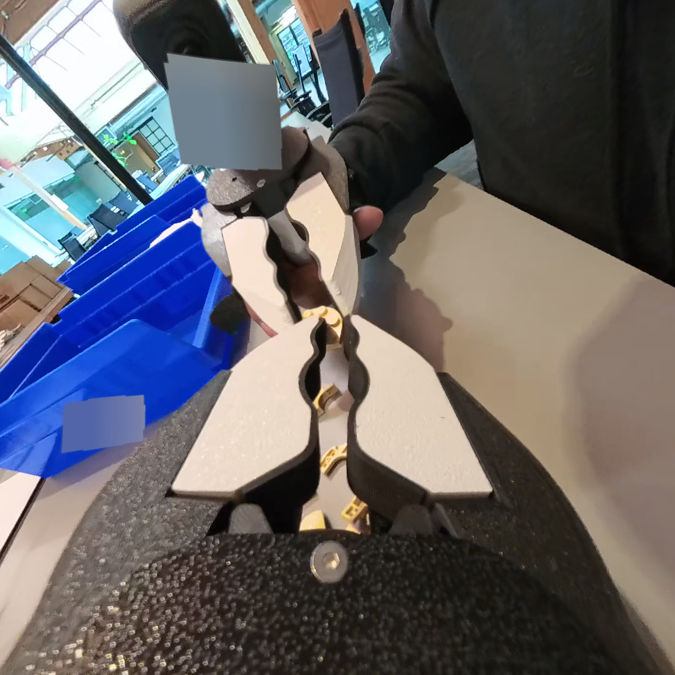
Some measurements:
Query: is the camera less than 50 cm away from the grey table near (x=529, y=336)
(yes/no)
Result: Yes.
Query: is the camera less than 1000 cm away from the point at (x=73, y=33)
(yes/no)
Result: Yes.
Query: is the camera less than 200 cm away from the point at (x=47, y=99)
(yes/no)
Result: Yes.
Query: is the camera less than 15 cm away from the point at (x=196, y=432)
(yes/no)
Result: Yes.
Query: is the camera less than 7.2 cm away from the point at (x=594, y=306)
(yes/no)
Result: No.
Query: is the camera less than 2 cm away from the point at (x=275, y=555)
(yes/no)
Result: No.
